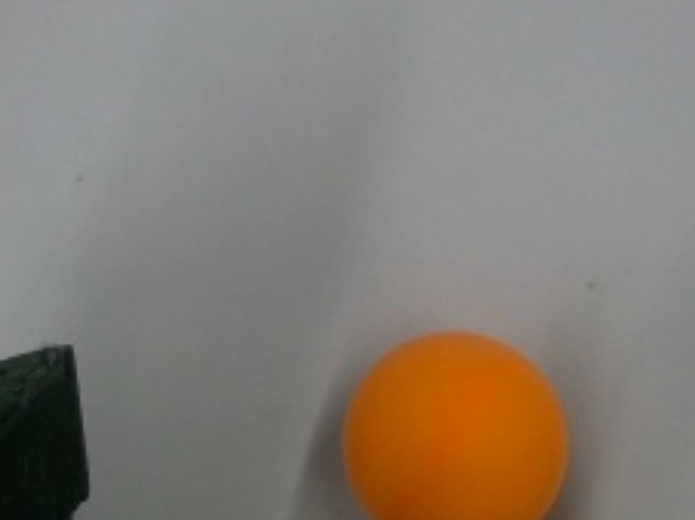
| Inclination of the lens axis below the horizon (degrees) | 71 |
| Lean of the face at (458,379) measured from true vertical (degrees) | 71 |
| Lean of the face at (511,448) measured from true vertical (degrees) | 66 |
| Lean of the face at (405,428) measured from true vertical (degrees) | 74 |
